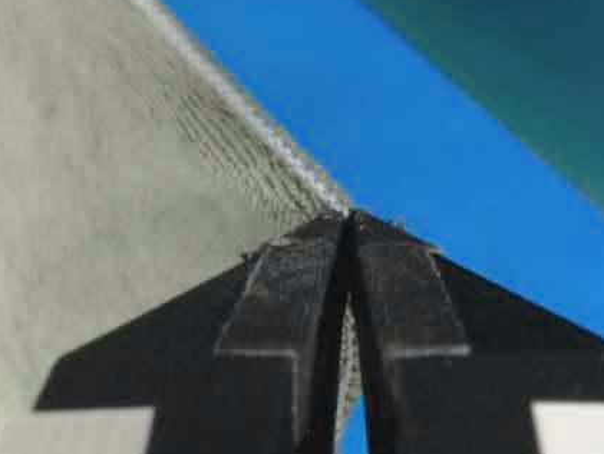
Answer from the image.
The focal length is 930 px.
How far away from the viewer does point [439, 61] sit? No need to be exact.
58 centimetres

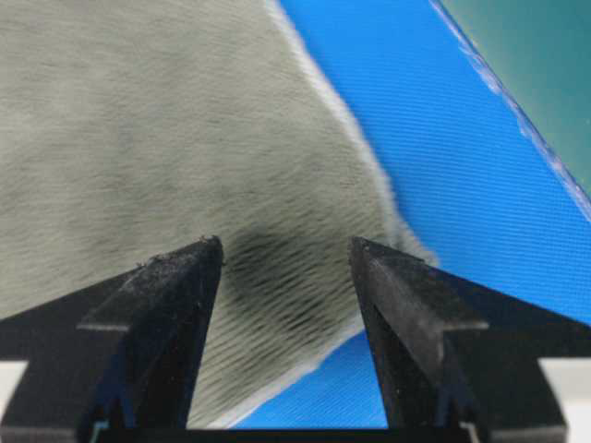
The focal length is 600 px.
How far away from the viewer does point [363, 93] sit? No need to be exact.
19 centimetres

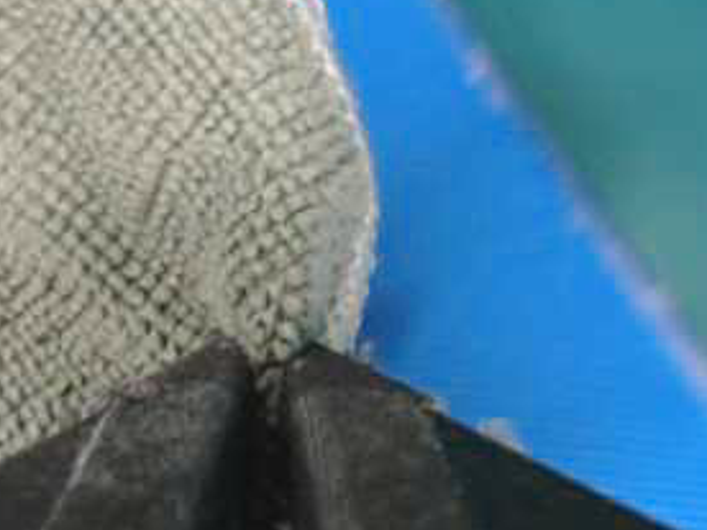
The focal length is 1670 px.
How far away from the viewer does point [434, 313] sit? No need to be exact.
22 centimetres

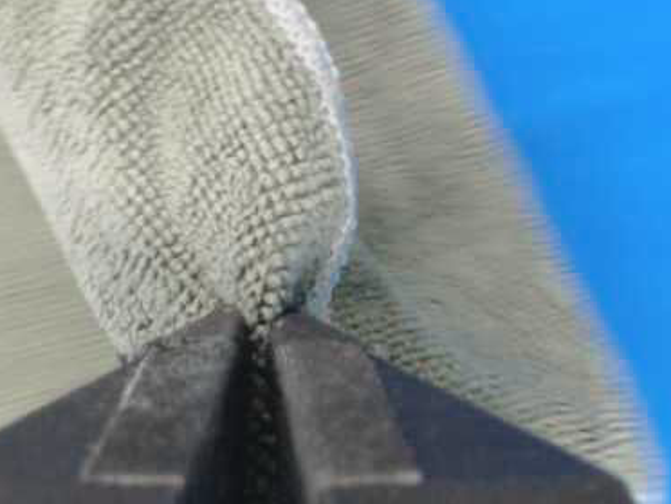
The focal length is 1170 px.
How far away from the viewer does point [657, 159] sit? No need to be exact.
30 centimetres

